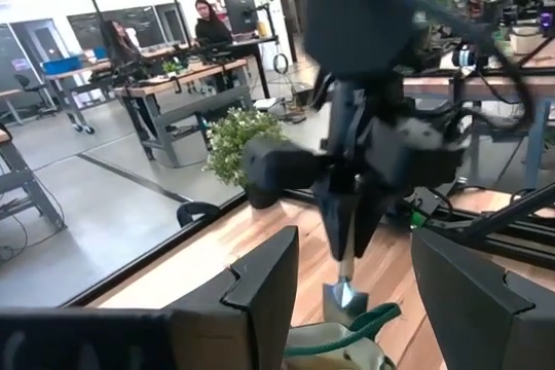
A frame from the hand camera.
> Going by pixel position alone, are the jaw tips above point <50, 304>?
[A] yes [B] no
A
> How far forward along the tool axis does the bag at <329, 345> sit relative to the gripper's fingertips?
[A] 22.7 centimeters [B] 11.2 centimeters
B
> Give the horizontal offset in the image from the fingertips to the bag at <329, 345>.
Left by 0.6 centimeters
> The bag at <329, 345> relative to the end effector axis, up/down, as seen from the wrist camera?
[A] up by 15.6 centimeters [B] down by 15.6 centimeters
B
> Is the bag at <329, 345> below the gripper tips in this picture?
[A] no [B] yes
B
